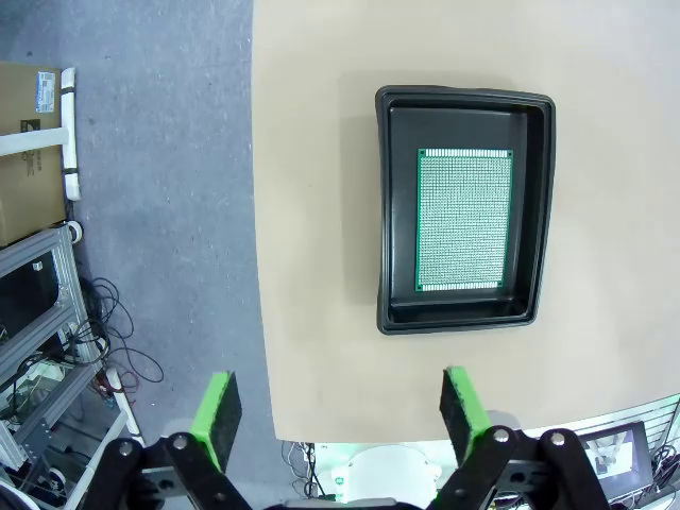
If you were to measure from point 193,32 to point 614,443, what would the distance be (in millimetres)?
1532

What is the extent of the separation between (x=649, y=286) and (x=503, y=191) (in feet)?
0.743

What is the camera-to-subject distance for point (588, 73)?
0.832ft

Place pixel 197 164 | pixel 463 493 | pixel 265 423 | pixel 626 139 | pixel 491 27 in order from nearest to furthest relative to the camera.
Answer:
1. pixel 463 493
2. pixel 491 27
3. pixel 626 139
4. pixel 197 164
5. pixel 265 423

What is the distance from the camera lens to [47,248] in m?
1.019

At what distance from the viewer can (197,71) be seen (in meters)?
1.035

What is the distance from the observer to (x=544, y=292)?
0.324 meters

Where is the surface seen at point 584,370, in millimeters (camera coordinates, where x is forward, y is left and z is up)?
(356, -277, -125)

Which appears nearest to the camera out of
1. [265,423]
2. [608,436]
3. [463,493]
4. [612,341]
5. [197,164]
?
[463,493]

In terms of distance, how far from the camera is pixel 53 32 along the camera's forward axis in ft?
3.096

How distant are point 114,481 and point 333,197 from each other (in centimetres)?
25.1

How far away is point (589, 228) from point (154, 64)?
125.1 cm

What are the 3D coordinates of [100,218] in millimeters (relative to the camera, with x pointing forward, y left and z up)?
(1203, 873, 151)

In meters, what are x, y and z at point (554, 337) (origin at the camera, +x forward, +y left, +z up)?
(0.340, -0.218, -0.079)

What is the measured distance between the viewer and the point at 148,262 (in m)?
1.260

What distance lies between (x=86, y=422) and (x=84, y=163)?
4.414 feet

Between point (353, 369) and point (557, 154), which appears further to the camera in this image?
point (353, 369)

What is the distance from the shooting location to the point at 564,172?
0.285m

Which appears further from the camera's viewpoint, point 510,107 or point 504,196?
point 504,196

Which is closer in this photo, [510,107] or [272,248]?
[510,107]

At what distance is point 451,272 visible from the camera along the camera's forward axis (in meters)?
0.316

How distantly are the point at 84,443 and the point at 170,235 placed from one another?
4.790ft

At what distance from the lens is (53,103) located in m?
0.984
